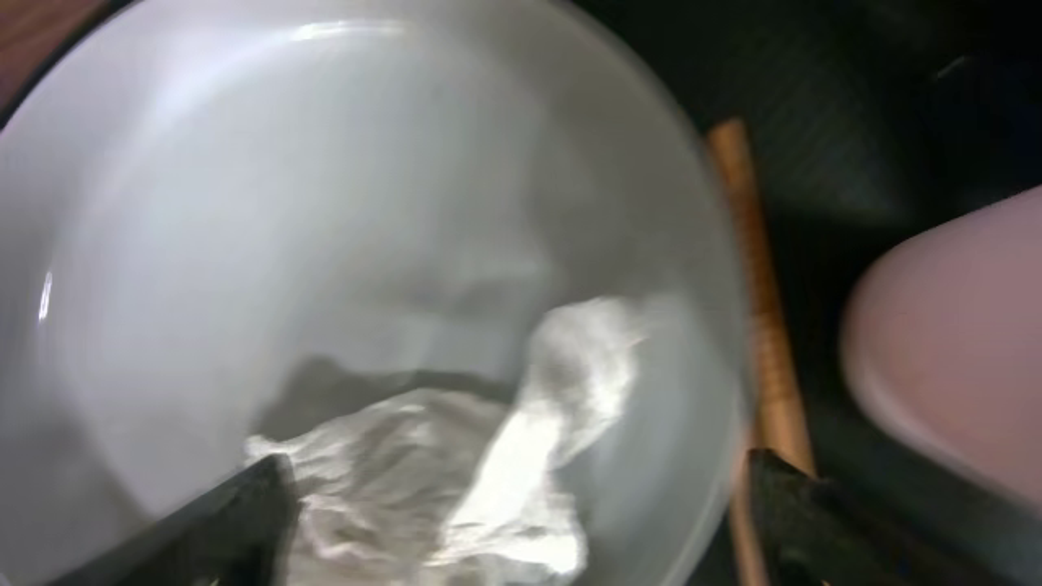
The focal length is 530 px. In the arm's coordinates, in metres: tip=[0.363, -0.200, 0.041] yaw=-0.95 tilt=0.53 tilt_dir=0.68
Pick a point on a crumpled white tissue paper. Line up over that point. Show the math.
Crumpled white tissue paper: at (406, 489)
Spot straight below the gripper: (523, 440)
Offset right in the picture ≈ -0.030 m
Offset up in the picture ≈ -0.013 m
Picture right, in the arm's axes = (cos(yaw), sin(yaw)) = (cos(-0.95), sin(-0.95)) = (0.582, -0.813)
Picture up, in the arm's axes = (-sin(yaw), cos(yaw)) = (0.813, 0.582)
Move = offset right × picture right + offset up × picture up = -0.030 × (0.582, -0.813) + (-0.013) × (0.813, 0.582) = (-0.028, 0.017) m
New position = tip + move = (0.363, -0.200) + (-0.028, 0.017) = (0.335, -0.183) m
Distance to move = √((-0.028)² + 0.017²) = 0.033 m
Already lined up (within 0.02 m)? 0.033 ≥ 0.02, so no
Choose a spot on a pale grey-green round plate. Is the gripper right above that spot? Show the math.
Pale grey-green round plate: at (246, 212)
Spot straight below the gripper: (523, 440)
Offset right in the picture ≈ -0.076 m
Offset up in the picture ≈ 0.059 m
Picture right, in the arm's axes = (cos(yaw), sin(yaw)) = (cos(-0.95), sin(-0.95)) = (0.582, -0.813)
Picture up, in the arm's axes = (-sin(yaw), cos(yaw)) = (0.813, 0.582)
Move = offset right × picture right + offset up × picture up = -0.076 × (0.582, -0.813) + 0.059 × (0.813, 0.582) = (0.004, 0.096) m
New position = tip + move = (0.363, -0.200) + (0.004, 0.096) = (0.367, -0.104) m
Distance to move = √(0.004² + 0.096²) = 0.096 m
Lined up (within 0.02 m)? 0.096 ≥ 0.02, so no
